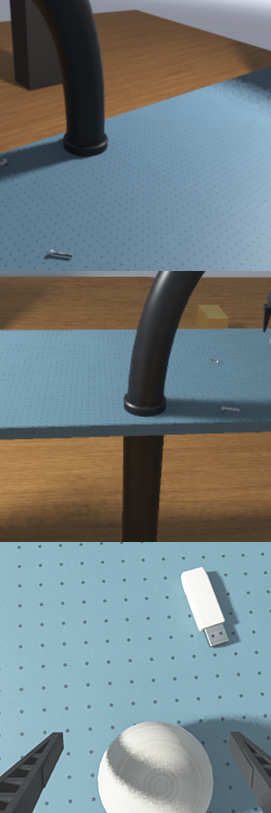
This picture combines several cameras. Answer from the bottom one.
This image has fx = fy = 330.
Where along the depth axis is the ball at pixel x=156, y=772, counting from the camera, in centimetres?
14.0 cm
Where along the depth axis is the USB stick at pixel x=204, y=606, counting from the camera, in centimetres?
20.4 cm
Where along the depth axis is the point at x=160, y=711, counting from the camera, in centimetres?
20.1 cm
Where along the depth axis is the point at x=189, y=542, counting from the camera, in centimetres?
22.0 cm
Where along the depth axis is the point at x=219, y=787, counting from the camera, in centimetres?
19.4 cm
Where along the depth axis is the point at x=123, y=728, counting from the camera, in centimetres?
19.8 cm
